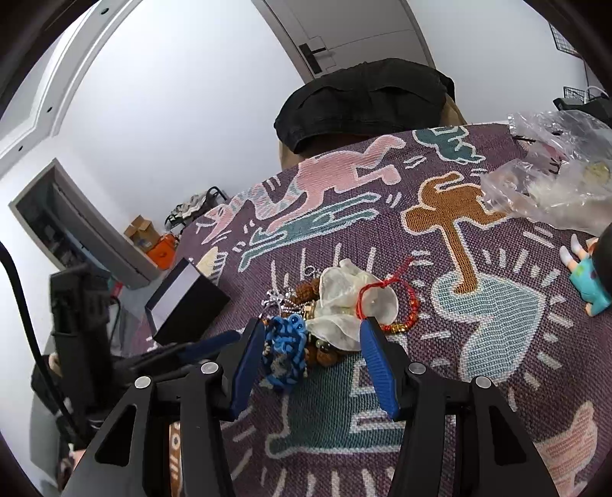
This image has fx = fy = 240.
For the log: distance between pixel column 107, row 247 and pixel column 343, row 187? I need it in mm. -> 3002 mm
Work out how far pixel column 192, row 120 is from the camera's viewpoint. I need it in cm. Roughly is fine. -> 139 cm
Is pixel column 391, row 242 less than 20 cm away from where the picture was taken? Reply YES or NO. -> NO
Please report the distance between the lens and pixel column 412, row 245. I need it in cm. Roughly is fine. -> 24 cm
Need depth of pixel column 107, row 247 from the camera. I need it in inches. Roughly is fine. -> 81 in
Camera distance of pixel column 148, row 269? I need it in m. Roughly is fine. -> 2.44 m
